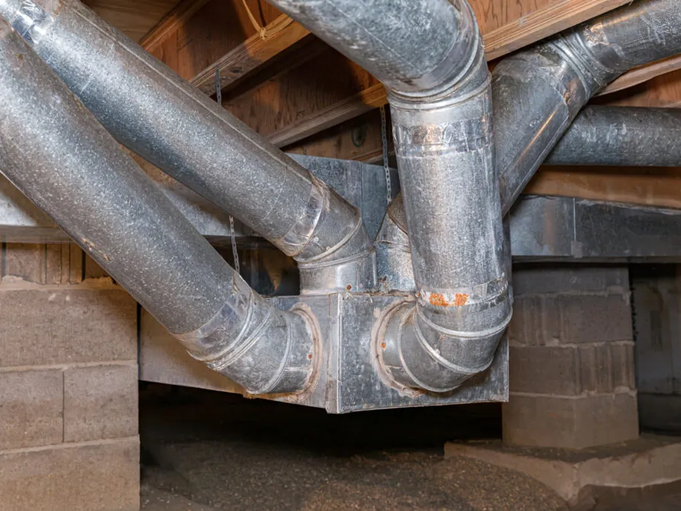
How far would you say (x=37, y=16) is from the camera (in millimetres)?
1265

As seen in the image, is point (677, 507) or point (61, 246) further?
point (677, 507)

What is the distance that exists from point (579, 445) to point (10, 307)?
2764mm

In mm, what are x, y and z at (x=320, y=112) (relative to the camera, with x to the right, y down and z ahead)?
(-64, -456, 2249)

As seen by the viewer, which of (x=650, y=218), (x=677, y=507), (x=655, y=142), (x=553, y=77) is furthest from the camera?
(x=677, y=507)

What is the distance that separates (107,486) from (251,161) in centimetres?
188

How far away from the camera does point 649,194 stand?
2.79m

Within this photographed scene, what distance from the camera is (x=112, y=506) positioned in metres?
2.77

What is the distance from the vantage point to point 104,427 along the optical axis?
9.15ft

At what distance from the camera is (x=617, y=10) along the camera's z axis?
1488 millimetres

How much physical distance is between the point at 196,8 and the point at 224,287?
1.22m

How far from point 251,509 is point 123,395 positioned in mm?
833

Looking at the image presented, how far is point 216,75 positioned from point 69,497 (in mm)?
1759

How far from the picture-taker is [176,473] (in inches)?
154

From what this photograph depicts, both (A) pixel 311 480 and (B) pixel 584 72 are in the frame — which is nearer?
(B) pixel 584 72

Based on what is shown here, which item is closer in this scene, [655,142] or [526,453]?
[655,142]

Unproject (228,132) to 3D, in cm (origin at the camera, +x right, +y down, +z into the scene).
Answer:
(-22, -24, 139)

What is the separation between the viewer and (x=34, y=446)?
2663 mm

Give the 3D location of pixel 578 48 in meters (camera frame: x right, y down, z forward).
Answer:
(0.53, -0.47, 1.57)

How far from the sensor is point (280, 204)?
1.49 m

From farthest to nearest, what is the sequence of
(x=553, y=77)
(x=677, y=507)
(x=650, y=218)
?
(x=677, y=507)
(x=650, y=218)
(x=553, y=77)

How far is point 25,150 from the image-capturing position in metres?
1.09

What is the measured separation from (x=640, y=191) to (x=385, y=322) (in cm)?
167
